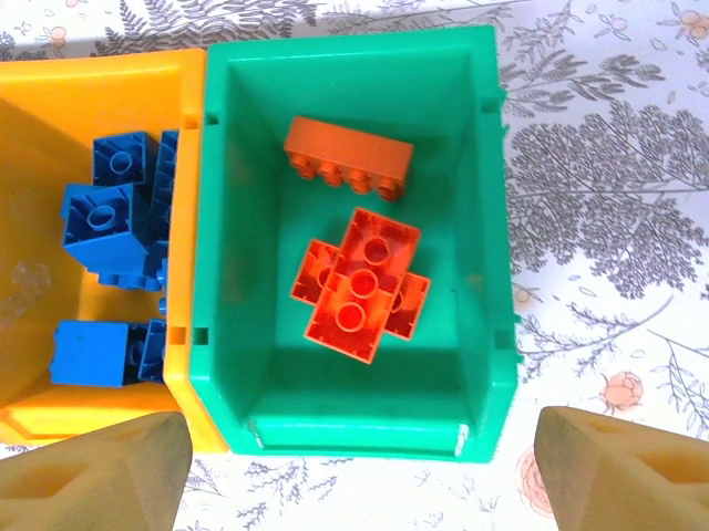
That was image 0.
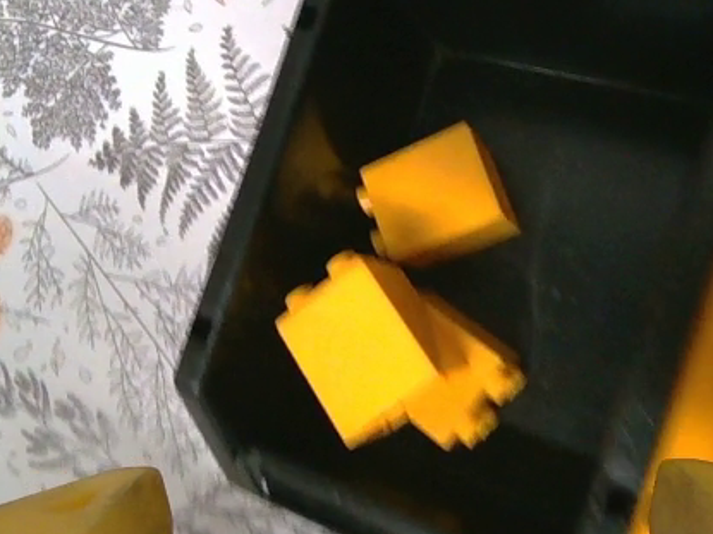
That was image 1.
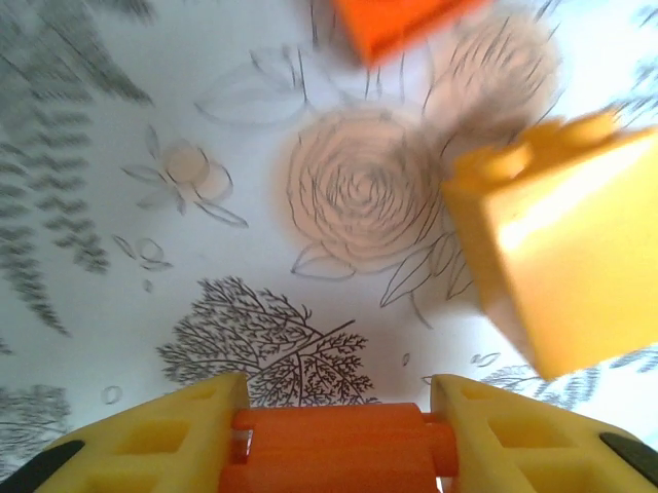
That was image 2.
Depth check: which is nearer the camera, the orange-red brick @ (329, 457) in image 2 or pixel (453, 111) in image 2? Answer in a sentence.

The orange-red brick @ (329, 457) in image 2 is closer.

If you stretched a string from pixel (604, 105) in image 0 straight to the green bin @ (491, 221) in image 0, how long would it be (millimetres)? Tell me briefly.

~139 mm

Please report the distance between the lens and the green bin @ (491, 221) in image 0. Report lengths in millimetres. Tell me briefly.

About 159 mm from the camera.

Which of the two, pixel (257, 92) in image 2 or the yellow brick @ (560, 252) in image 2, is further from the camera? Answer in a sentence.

Pixel (257, 92) in image 2 sits farther back.

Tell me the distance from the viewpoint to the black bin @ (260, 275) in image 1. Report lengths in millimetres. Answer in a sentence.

The camera is 191 mm from the black bin @ (260, 275) in image 1.

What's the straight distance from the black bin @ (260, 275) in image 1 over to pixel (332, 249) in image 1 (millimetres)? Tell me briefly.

About 38 mm.

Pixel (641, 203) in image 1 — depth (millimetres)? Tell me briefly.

211 mm, roughly.

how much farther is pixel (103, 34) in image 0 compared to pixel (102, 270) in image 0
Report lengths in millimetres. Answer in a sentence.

I'd say 67 mm.

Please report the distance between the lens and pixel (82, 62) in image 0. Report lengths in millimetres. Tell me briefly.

Maybe 191 mm.

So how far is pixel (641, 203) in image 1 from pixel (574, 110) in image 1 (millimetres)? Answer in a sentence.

They're about 39 mm apart.

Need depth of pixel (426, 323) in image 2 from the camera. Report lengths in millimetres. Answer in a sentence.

It's 106 mm away.

